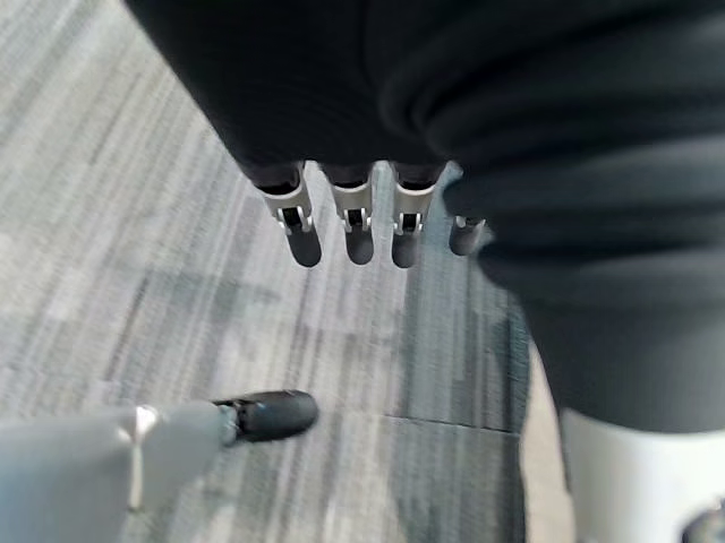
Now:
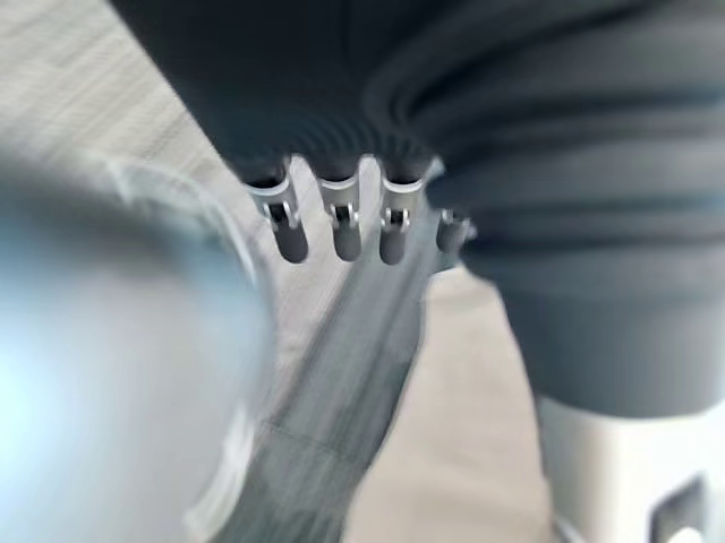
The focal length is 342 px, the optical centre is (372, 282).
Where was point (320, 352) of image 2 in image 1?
[414, 336]
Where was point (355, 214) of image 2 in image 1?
moved
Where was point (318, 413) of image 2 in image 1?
[433, 390]
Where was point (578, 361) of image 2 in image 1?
on the gripper
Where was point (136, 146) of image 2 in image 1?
[196, 211]
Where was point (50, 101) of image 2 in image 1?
[114, 198]
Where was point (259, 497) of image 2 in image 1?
[411, 477]
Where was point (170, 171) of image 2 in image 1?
[231, 222]
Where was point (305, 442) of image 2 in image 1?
[432, 420]
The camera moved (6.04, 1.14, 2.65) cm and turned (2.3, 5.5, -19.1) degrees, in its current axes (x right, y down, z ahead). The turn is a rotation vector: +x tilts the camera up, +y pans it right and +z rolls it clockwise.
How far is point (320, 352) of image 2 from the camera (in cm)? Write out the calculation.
Same point in image 1: (414, 336)
Lens distortion: small
With the camera's turn undone = (414, 336) rotated by (-2.3, -5.5, 19.1) degrees = (359, 355)
Shift in x = 359 - 320 = 39 px
Pixels from centre = 359 - 372 = -13 px
Depth = (focal length × move right - pixels from centre × move ahead) / shift = (342 × 6.04 - (-13) × 2.65) / 39 = (2065.68 - (-34.45)) / 39 = 2100.13 / 39 = 53.8 cm
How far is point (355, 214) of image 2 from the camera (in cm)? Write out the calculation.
Same point in image 1: it moved, so can't triangulate
Estimated depth ≈ 16.3 cm
